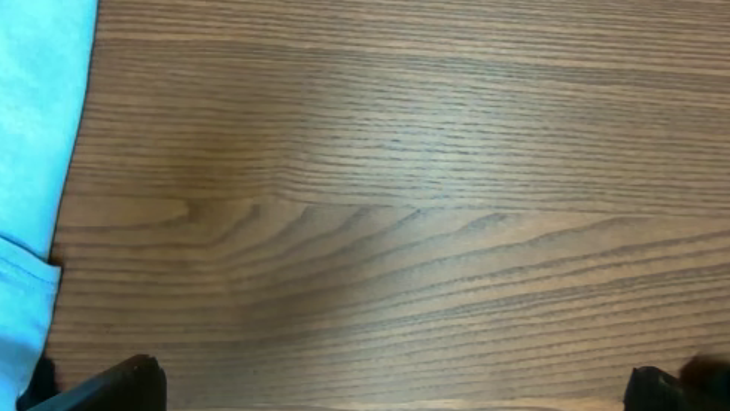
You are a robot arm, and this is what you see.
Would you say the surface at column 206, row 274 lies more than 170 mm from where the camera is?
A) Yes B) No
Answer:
A
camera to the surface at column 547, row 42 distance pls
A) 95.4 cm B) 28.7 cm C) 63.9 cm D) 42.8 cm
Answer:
B
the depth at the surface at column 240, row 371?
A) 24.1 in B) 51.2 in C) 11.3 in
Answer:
C
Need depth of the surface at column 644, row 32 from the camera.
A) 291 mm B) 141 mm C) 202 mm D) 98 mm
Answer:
A
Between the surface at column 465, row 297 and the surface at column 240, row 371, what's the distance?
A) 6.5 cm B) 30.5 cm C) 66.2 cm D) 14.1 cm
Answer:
D
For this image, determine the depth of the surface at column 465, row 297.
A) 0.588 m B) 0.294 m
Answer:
B
